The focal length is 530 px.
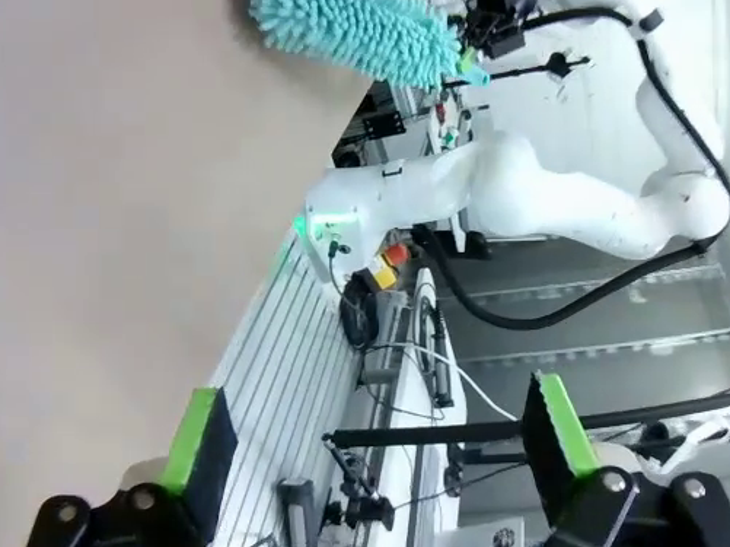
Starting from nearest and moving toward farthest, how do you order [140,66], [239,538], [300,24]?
[140,66], [300,24], [239,538]

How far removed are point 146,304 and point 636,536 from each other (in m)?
0.316

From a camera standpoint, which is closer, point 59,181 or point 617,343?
point 59,181

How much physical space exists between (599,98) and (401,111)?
1.680 m

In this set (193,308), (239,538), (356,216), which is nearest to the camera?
(193,308)

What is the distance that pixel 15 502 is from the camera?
0.689ft

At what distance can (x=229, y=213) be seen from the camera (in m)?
0.435

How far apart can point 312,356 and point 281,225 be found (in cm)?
40.9

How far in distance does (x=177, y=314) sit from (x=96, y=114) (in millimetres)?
149

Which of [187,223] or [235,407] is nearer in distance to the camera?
[187,223]

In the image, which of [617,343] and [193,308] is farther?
[617,343]

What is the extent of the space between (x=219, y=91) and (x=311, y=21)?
4.90 inches

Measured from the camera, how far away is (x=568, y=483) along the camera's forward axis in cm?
9.8

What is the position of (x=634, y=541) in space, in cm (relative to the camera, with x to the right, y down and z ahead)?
(5.5, 5.5, 8.9)

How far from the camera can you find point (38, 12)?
24.2cm

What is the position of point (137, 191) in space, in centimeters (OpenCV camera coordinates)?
(-15.3, -5.4, 33.1)

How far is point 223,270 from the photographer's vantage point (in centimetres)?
42.2

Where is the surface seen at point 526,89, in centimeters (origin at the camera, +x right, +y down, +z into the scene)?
(100.7, -114.3, 305.8)

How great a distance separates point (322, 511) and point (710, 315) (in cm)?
352.6

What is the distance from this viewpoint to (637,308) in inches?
136.73

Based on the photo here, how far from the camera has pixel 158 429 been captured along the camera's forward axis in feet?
1.064

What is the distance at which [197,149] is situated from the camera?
396 millimetres

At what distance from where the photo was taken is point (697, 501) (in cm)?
8.1
